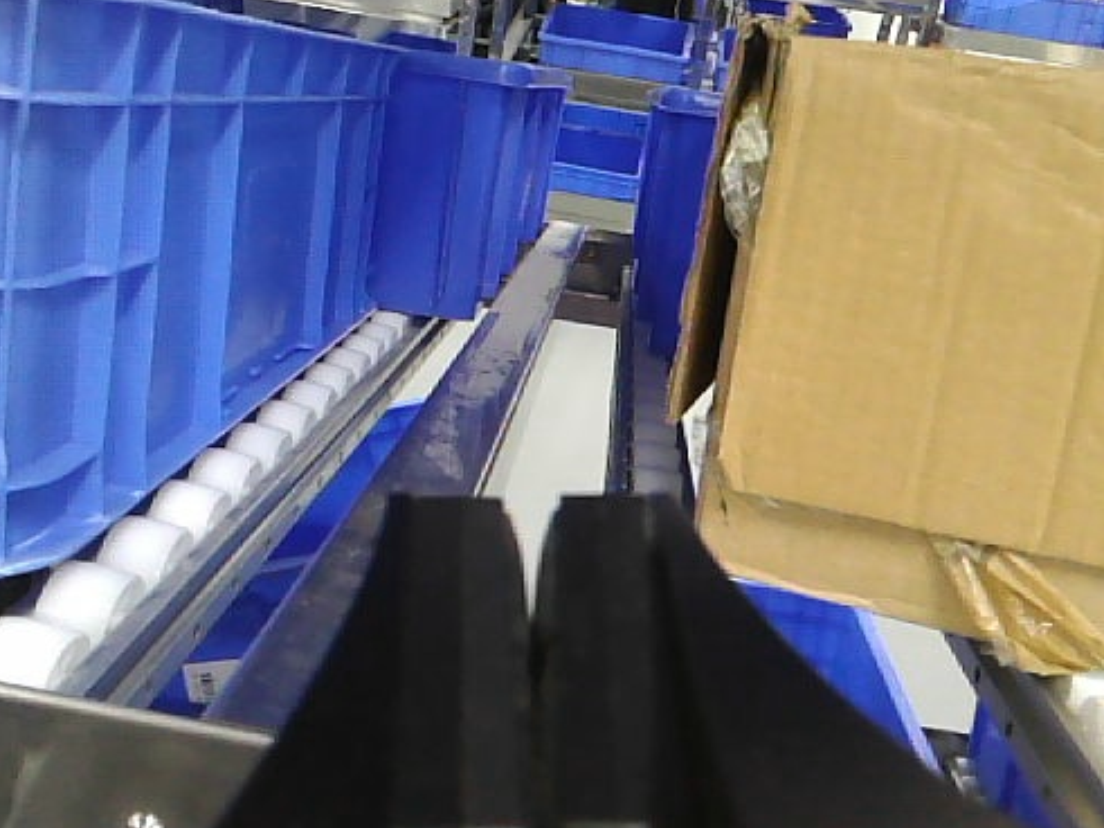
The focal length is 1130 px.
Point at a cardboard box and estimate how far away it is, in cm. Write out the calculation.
Pixel: (976, 367)
Edges: (949, 628), (1024, 63)
Size in pixels = √((1024 - 949)² + (628 - 63)²) = 570 px
Actual size ≈ 18.8 cm
Depth = focal length × actual size / size in pixels = 1130 × 18.8 / 570 = 37.3 cm
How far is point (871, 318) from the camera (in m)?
0.37
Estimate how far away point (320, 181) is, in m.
0.55
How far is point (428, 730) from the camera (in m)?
0.08
